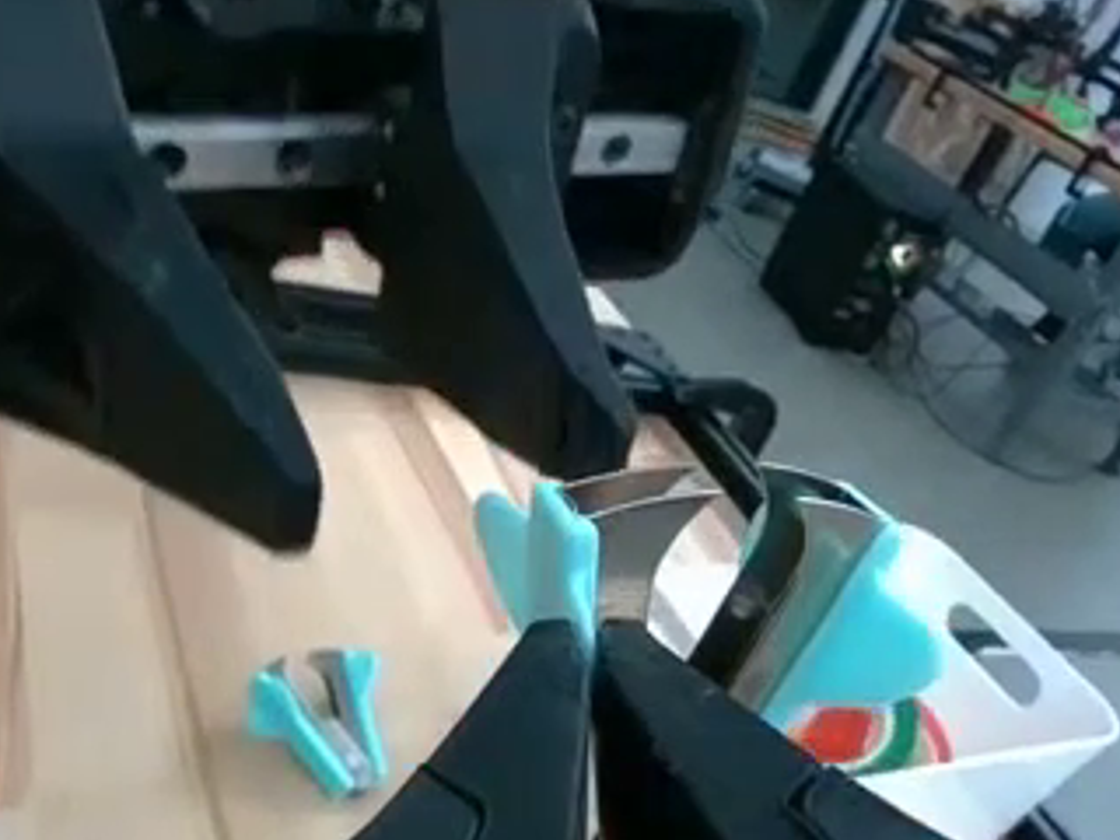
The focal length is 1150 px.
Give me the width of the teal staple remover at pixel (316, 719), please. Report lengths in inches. about 1.7 in
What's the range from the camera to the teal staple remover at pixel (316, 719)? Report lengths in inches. about 16.0 in
